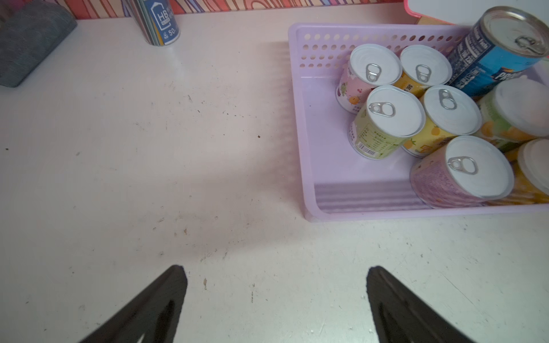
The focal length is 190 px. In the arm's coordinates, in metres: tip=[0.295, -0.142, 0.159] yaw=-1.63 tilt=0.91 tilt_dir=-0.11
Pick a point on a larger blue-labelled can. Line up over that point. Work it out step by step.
Larger blue-labelled can: pixel (483, 63)
Going straight down, the gripper lands at: (269, 270)
Gap right in the picture ≈ 0.273 m
Gap up in the picture ≈ 0.224 m
Picture right, in the arm's axes = (cos(yaw), sin(yaw)) = (cos(-1.63), sin(-1.63)) = (-0.059, -0.998)
Picture up, in the arm's axes = (-sin(yaw), cos(yaw)) = (0.998, -0.059)
Move = gap right × picture right + gap up × picture up = 0.273 × (-0.059, -0.998) + 0.224 × (0.998, -0.059) = (0.207, -0.286) m
Goal = tip + move = (0.295, -0.142) + (0.207, -0.286) = (0.502, -0.428) m
Distance to move = √(0.207² + (-0.286)²) = 0.353 m
Lined up to begin with (within 0.02 m)? 0.353 ≥ 0.02, so no
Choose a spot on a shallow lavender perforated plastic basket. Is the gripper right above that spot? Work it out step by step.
Shallow lavender perforated plastic basket: pixel (353, 187)
Going straight down, the gripper lands at: (269, 270)
Gap right in the picture ≈ 0.118 m
Gap up in the picture ≈ 0.097 m
Picture right, in the arm's axes = (cos(yaw), sin(yaw)) = (cos(-1.63), sin(-1.63)) = (-0.059, -0.998)
Picture up, in the arm's axes = (-sin(yaw), cos(yaw)) = (0.998, -0.059)
Move = gap right × picture right + gap up × picture up = 0.118 × (-0.059, -0.998) + 0.097 × (0.998, -0.059) = (0.090, -0.123) m
Goal = tip + move = (0.295, -0.142) + (0.090, -0.123) = (0.385, -0.265) m
Distance to move = √(0.090² + (-0.123)²) = 0.152 m
Lined up (within 0.02 m)? 0.152 ≥ 0.02, so no
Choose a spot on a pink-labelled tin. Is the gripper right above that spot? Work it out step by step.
Pink-labelled tin: pixel (374, 68)
Going straight down, the gripper lands at: (269, 270)
Gap right in the picture ≈ 0.147 m
Gap up in the picture ≈ 0.241 m
Picture right, in the arm's axes = (cos(yaw), sin(yaw)) = (cos(-1.63), sin(-1.63)) = (-0.059, -0.998)
Picture up, in the arm's axes = (-sin(yaw), cos(yaw)) = (0.998, -0.059)
Move = gap right × picture right + gap up × picture up = 0.147 × (-0.059, -0.998) + 0.241 × (0.998, -0.059) = (0.232, -0.161) m
Goal = tip + move = (0.295, -0.142) + (0.232, -0.161) = (0.527, -0.303) m
Distance to move = √(0.232² + (-0.161)²) = 0.282 m
Lined up (within 0.02 m)? 0.282 ≥ 0.02, so no
